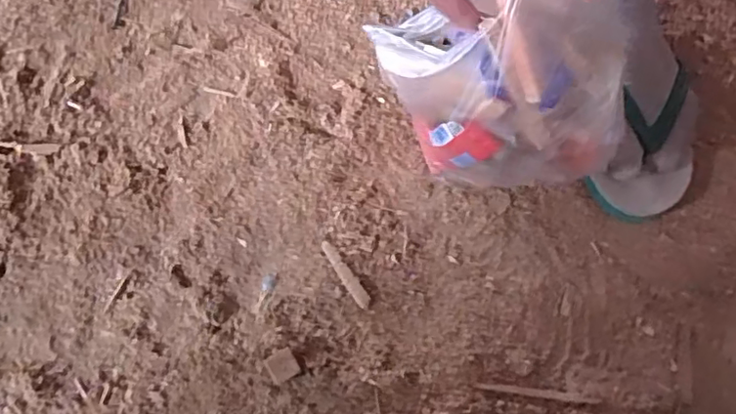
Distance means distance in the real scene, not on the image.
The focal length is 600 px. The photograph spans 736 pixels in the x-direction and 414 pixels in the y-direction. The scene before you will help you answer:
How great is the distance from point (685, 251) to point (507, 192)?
0.174m

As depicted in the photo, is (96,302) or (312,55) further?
(312,55)

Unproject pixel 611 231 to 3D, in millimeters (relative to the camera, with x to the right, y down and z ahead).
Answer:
(230, 23, 553)

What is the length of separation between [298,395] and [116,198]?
247mm

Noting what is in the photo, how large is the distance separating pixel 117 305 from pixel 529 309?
35.9 centimetres

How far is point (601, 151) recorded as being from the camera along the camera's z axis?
460 mm

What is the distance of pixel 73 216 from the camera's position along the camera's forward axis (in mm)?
556

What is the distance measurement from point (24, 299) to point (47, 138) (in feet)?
0.509

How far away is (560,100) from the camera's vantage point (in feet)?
1.399

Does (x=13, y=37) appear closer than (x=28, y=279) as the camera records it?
No

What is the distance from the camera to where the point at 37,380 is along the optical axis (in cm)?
50.8

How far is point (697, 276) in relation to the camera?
536mm

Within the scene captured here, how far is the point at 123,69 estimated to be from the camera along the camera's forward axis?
2.039ft

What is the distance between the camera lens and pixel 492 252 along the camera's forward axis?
0.544m

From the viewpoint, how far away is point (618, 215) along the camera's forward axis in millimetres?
557

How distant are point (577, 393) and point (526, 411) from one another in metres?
0.047

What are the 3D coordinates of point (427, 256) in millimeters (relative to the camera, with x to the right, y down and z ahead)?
(56, 45, 546)

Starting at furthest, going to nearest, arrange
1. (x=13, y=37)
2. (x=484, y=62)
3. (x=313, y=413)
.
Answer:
1. (x=13, y=37)
2. (x=313, y=413)
3. (x=484, y=62)

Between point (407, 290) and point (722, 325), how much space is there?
0.920ft

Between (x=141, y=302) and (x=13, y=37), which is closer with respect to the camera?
(x=141, y=302)

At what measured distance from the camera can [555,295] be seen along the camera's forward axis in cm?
53.3

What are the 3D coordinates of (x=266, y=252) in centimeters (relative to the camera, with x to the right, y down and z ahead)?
(-9.1, 4.1, 55.0)

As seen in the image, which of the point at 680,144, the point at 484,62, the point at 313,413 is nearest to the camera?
the point at 484,62
